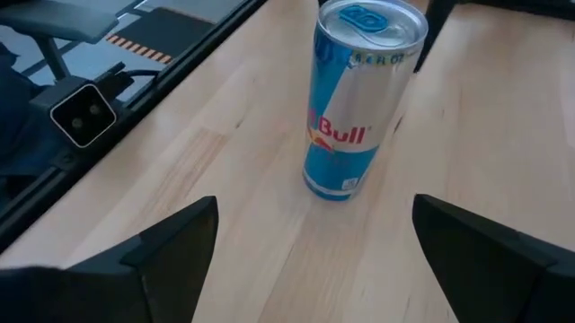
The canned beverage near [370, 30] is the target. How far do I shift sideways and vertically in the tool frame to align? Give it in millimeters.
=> Right 28 mm; up 65 mm
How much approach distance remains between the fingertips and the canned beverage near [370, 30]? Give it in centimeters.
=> ~5.2 cm
